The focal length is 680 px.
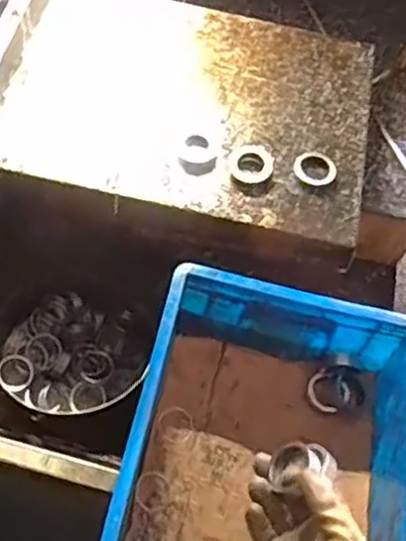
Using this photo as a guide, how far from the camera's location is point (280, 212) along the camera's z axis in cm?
74.9

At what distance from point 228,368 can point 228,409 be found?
0.05m

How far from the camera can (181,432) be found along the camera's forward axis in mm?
743

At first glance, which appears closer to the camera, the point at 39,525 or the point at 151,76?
the point at 151,76

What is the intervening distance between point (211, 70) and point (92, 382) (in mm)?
413

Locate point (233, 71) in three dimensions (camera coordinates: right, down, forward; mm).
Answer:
(39, -250, 835)

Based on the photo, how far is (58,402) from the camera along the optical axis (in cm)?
81.9

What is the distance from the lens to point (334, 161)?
782mm

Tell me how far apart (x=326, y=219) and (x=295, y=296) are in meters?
0.10

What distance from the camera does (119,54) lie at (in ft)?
2.74

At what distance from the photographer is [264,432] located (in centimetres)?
75.2

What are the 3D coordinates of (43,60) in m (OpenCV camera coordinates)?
(-0.197, -0.259, 0.809)

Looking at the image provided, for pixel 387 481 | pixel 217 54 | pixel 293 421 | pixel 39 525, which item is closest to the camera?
pixel 387 481

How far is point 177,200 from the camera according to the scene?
743mm

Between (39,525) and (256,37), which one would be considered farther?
(39,525)

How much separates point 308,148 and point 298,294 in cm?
18.7

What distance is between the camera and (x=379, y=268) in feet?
3.06

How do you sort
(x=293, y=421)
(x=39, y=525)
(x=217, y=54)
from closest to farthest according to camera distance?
(x=293, y=421) < (x=217, y=54) < (x=39, y=525)

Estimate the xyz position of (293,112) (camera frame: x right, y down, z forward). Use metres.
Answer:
(0.109, -0.191, 0.813)

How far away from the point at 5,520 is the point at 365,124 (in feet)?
3.91

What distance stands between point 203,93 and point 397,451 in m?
0.45

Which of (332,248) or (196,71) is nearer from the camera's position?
(332,248)

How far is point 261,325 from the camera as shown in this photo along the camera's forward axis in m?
0.76
